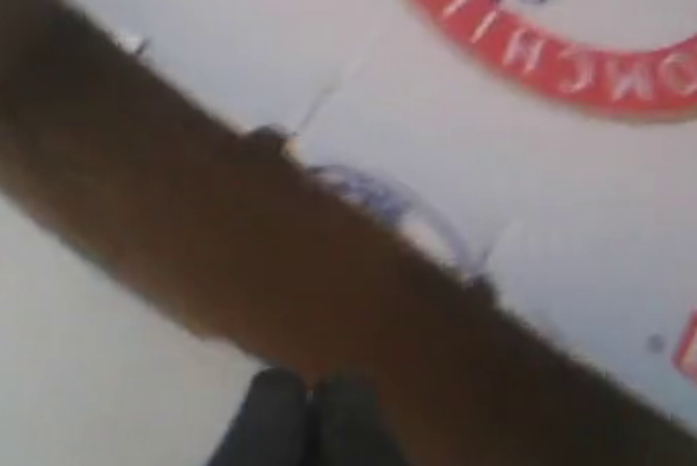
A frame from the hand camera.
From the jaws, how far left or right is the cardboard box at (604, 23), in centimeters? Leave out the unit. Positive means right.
6.9
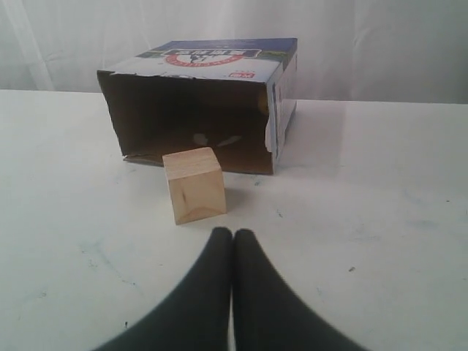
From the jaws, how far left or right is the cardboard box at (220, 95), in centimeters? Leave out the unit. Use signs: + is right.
-1.2
